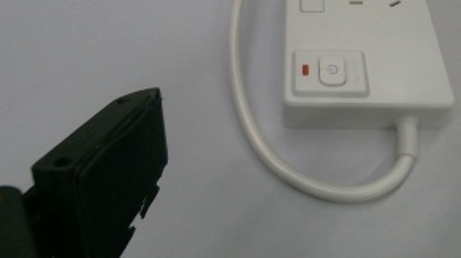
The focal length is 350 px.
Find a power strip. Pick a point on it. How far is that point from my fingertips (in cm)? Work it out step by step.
Where the fingertips would meet: pixel (308, 105), depth ≈ 11.4 cm
Power strip: pixel (366, 78), depth ≈ 17.7 cm
Ahead = object depth − fingertip depth = 17.7 − 11.4 = 6.3 cm
Right of the fingertips ≈ 3.5 cm
Down from the fingertips ≈ -1.0 cm
Straight-line distance = √(ahead² + right² + down²) = √(6.3² + 3.5² + (-1.0)²) = 7.3 cm
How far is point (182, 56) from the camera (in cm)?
21.8
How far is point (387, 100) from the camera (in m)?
0.17
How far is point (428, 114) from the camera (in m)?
0.17
